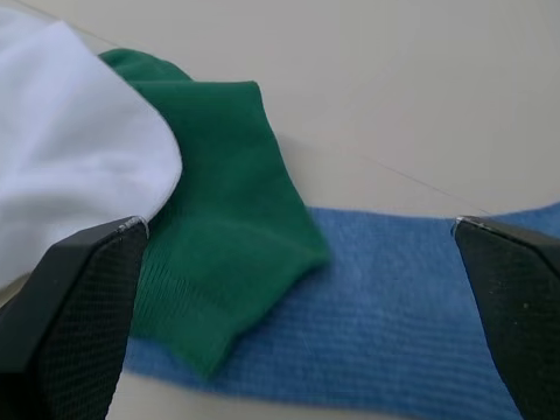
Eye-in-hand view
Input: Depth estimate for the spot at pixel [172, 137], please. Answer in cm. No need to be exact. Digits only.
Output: 17
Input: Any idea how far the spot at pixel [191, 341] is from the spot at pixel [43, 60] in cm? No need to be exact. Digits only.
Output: 13
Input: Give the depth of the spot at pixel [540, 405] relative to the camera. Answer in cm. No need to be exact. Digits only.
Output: 8
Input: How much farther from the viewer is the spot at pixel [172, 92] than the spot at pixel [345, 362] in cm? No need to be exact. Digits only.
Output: 3
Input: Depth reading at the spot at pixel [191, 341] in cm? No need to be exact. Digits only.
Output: 15
